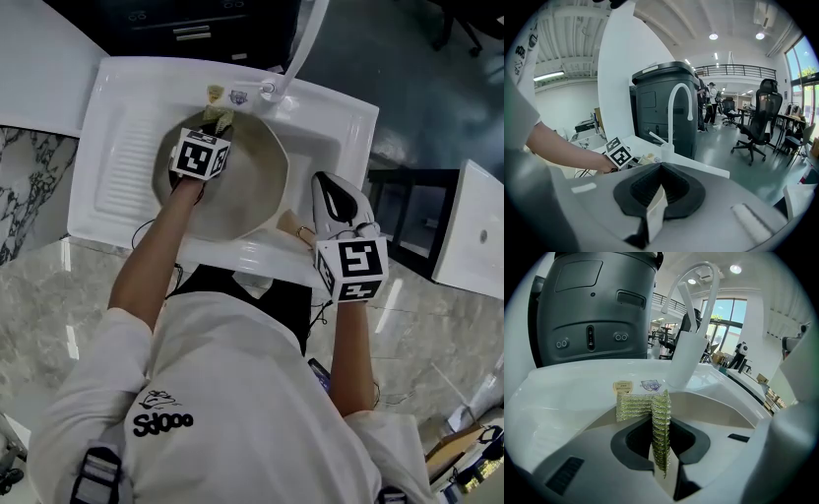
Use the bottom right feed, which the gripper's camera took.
- The spot at pixel 606,326 and the scrubber at 659,428: which one is nearer to the camera?
1. the scrubber at 659,428
2. the spot at pixel 606,326
- 1. the scrubber at 659,428
- How far is it from the scrubber at 659,428 over to the spot at pixel 606,349?
1. 64.4 centimeters
2. 31.3 centimeters
- 2. 31.3 centimeters
- Need the closer of the spot at pixel 696,373 and the spot at pixel 680,373 to the camera.
1. the spot at pixel 680,373
2. the spot at pixel 696,373
- 1. the spot at pixel 680,373
- Which of these two is further from the camera: the spot at pixel 606,349, the spot at pixel 701,388?
1. the spot at pixel 606,349
2. the spot at pixel 701,388
- 1. the spot at pixel 606,349
- Looking at this photo, what's the depth of the spot at pixel 630,428?
1. 13.9 centimeters
2. 6.4 centimeters
- 2. 6.4 centimeters
- Can you tell how far the spot at pixel 665,424 is from the camera?
1. 14.5 centimeters
2. 8.2 centimeters
- 2. 8.2 centimeters
